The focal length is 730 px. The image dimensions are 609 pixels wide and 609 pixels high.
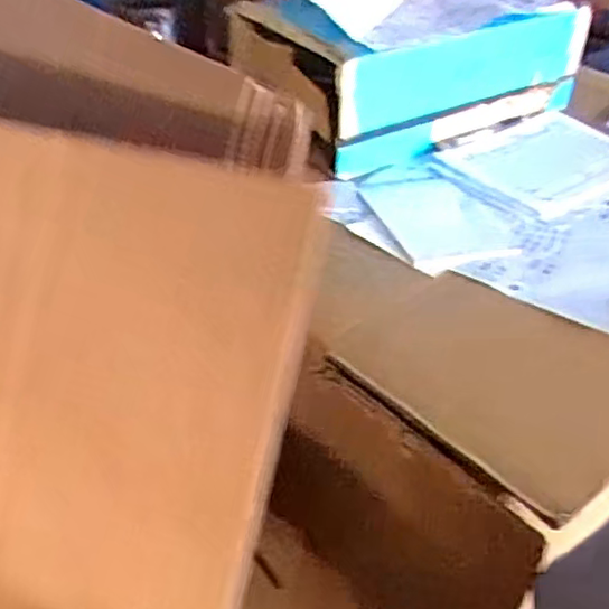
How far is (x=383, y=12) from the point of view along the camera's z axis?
91.5 centimetres

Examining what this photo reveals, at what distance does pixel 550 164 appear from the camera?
839mm

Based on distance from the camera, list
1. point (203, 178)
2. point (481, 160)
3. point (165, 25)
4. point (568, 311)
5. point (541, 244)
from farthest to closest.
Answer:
1. point (165, 25)
2. point (481, 160)
3. point (541, 244)
4. point (568, 311)
5. point (203, 178)

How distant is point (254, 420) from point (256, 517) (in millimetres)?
50

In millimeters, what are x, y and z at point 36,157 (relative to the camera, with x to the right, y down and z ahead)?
(-155, -85, 421)

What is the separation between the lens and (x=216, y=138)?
67.2 cm

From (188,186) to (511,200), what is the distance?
449 mm

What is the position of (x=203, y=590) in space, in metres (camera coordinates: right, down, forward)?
(-0.053, 0.149, 0.382)

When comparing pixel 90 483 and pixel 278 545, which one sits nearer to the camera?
pixel 90 483

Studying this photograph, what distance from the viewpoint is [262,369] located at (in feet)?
1.263

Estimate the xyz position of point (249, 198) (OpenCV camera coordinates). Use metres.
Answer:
(-0.029, -0.055, 0.382)

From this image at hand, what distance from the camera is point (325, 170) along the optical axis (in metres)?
0.755

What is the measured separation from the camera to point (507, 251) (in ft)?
2.194

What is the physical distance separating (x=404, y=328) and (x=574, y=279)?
188 mm

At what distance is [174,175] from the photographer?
0.387m

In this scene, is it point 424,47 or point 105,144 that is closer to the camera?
point 105,144

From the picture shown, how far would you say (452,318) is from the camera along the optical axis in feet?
1.888

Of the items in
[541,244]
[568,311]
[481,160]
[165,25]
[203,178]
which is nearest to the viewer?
[203,178]

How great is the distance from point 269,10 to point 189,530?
574 millimetres

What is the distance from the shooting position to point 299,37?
2.376 feet

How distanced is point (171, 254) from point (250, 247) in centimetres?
4.4

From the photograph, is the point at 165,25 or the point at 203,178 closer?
the point at 203,178

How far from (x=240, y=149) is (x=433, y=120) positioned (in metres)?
0.396
